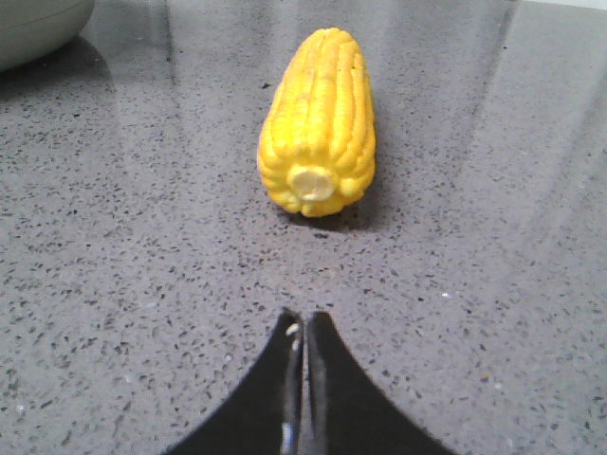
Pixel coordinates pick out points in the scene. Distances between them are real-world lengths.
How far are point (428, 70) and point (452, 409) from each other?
28.8 centimetres

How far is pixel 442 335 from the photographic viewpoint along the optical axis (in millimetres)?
165

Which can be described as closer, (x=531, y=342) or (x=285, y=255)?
(x=531, y=342)

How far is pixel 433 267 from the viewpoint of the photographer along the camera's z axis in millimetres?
191

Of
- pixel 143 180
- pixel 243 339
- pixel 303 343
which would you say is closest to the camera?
pixel 303 343

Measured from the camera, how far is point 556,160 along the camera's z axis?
0.884 feet

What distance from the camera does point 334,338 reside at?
89mm

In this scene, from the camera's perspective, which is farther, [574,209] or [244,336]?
[574,209]

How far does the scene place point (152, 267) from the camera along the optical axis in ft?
0.59

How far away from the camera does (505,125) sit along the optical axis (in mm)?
301

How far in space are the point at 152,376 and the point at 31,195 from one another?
0.372 ft

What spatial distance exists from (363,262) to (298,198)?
0.04m

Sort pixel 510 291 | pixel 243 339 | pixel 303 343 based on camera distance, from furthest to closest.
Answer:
pixel 510 291 → pixel 243 339 → pixel 303 343

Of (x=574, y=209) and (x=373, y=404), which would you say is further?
(x=574, y=209)

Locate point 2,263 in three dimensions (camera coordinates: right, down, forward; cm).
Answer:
(-11.4, 1.7, 17.5)

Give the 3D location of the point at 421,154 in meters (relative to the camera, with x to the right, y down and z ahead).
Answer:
(0.065, -0.035, 0.263)

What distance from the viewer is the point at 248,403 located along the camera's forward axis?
7.0cm

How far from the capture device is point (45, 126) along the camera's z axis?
0.25 m

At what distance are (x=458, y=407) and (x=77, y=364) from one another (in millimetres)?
118

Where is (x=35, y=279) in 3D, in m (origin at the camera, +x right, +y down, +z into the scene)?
(-0.099, 0.022, 0.170)

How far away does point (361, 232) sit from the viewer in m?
0.21

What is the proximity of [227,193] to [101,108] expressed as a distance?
113mm

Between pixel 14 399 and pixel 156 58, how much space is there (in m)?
0.27
